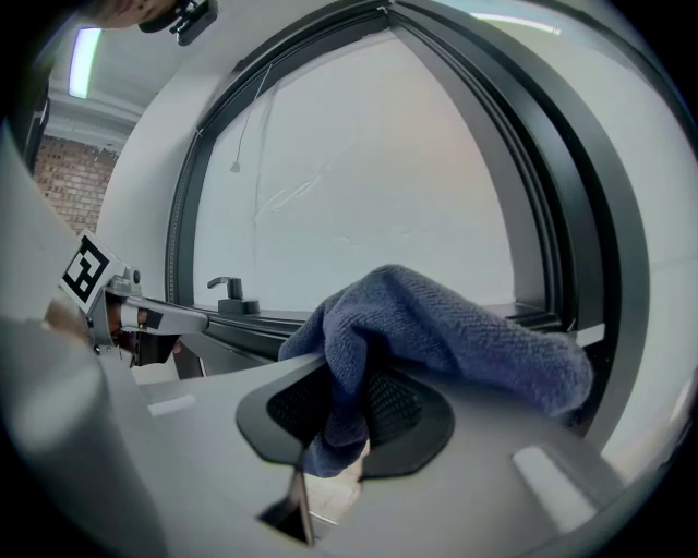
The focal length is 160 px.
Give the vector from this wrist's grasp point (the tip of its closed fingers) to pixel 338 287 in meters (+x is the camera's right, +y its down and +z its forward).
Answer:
(-0.005, -0.038, 0.110)

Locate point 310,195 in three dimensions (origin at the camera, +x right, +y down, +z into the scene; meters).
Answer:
(-0.058, -0.126, 0.241)

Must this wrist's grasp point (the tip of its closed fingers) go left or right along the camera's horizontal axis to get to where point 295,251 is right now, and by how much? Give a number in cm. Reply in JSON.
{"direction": "left", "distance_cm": 7.5}

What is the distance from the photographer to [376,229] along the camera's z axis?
0.197 metres

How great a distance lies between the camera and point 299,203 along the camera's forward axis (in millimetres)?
250

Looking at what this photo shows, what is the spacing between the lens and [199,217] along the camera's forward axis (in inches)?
18.19

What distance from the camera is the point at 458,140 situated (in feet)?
0.497

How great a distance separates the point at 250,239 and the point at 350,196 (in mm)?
224

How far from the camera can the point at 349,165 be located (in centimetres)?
21.5

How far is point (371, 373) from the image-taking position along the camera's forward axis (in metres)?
0.083

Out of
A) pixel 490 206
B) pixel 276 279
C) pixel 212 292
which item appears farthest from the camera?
pixel 212 292

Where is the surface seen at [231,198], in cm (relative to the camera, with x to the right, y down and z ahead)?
(-29.9, -19.9, 35.2)

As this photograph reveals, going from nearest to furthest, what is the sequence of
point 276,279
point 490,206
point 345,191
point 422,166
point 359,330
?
point 359,330, point 490,206, point 422,166, point 345,191, point 276,279

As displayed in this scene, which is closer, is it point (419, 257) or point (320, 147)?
point (419, 257)

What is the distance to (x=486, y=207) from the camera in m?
0.143

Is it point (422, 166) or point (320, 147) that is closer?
point (422, 166)

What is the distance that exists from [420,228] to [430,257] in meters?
0.036

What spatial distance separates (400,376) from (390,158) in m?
0.240

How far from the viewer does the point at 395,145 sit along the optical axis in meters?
0.187

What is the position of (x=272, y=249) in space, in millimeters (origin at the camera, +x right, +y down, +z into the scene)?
(-132, -47, 273)

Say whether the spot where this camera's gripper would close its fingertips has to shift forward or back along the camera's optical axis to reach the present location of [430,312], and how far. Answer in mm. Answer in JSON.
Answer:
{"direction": "back", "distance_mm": 33}

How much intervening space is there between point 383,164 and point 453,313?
21.0 centimetres

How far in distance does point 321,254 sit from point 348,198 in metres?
0.086

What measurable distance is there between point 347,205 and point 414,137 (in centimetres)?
13.5

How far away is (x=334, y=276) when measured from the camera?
220 mm

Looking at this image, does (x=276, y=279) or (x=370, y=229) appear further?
(x=276, y=279)

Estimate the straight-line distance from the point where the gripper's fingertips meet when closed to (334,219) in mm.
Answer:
176
